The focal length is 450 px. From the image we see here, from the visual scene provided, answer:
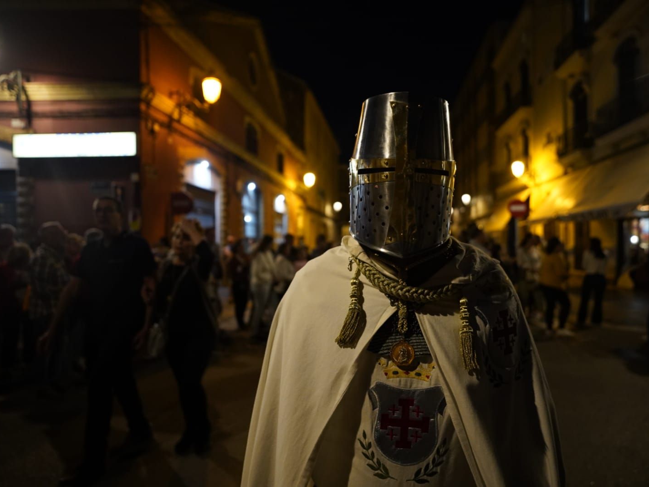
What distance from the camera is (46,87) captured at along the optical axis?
436 inches

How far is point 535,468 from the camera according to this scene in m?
1.51

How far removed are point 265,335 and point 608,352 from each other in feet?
18.5

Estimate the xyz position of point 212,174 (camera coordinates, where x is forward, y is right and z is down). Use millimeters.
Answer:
(16172, -4004, -2474)

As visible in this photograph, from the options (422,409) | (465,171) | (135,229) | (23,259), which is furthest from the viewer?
(465,171)

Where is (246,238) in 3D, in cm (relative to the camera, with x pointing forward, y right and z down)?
(1876, -327, -23)

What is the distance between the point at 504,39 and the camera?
973 inches

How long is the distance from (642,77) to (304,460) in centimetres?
1562

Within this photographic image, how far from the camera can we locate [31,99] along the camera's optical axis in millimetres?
11114

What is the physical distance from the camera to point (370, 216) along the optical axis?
1.62 meters

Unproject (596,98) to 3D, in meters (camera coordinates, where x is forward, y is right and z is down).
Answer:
(15.45, 9.60, -5.12)

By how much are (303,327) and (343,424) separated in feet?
1.20

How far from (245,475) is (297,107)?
33413 millimetres

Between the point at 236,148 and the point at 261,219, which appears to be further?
the point at 261,219

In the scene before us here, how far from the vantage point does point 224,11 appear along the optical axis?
16.3 m

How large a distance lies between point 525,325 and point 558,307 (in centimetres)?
1168

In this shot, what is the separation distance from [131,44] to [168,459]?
1065 cm

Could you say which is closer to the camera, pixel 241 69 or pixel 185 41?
pixel 185 41

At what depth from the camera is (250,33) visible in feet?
67.2

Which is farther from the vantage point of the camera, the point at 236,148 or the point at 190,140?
the point at 236,148

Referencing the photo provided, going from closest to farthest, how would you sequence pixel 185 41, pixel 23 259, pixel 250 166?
pixel 23 259
pixel 185 41
pixel 250 166

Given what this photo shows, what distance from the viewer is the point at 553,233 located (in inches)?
725

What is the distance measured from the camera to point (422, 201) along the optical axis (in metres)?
1.57
